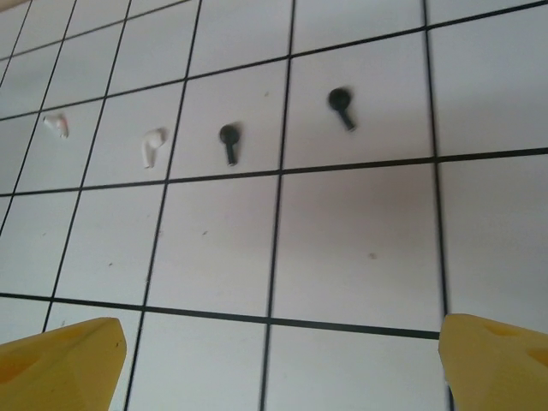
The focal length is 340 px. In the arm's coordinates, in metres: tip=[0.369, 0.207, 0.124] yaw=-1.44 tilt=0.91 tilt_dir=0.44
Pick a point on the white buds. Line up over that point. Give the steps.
White buds: at (152, 147)
Going straight down, the gripper lands at: (354, 338)
Gap right in the image ≈ -0.156 m
Gap up in the image ≈ 0.158 m
Image right, in the arm's axes = (cos(yaw), sin(yaw)) = (cos(-1.44), sin(-1.44)) = (0.130, -0.991)
Image up, in the arm's axes = (-sin(yaw), cos(yaw)) = (0.991, 0.130)
Move = gap right · image right + gap up · image up = -0.156 · (0.130, -0.991) + 0.158 · (0.991, 0.130) = (0.136, 0.175) m
New position = tip + move = (0.369, 0.207) + (0.136, 0.175) = (0.505, 0.382) m
Distance to move = √(0.136² + 0.175²) = 0.222 m
Already lined up (within 0.02 m)? 0.222 ≥ 0.02, so no
